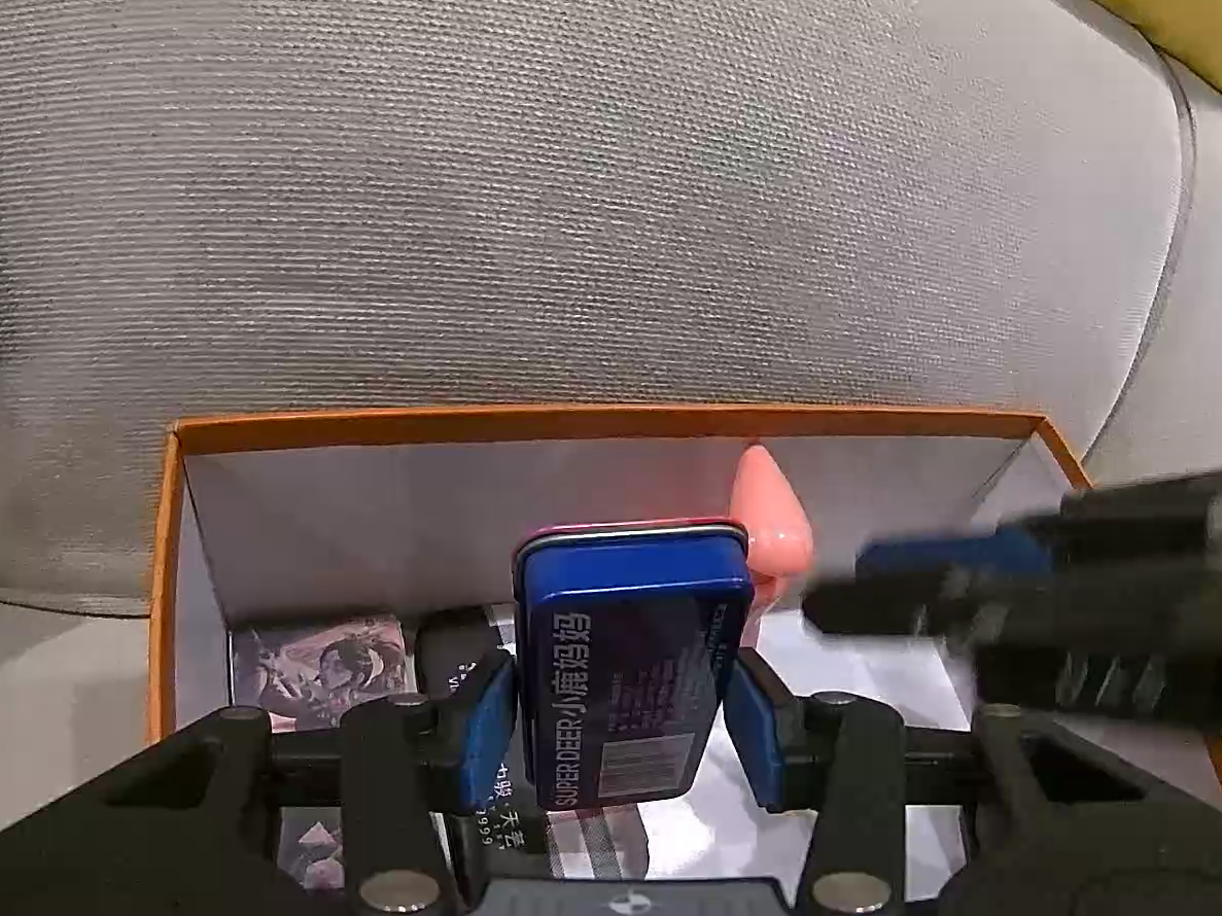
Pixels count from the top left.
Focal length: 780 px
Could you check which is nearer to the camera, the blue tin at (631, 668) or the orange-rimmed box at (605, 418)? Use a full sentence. Between the blue tin at (631, 668) and the orange-rimmed box at (605, 418), the one closer to the camera is the blue tin.
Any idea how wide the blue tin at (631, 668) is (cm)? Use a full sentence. In reality, the blue tin at (631, 668) is 3.8 centimetres wide.
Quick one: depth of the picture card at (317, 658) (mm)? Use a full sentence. In camera coordinates, the picture card at (317, 658) has a depth of 210 millimetres.
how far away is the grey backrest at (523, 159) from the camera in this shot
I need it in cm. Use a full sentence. The distance between the lens and the grey backrest at (523, 159) is 20.0 centimetres.
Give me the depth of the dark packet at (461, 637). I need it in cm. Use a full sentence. From where the picture was taken, the dark packet at (461, 637) is about 23.1 centimetres away.
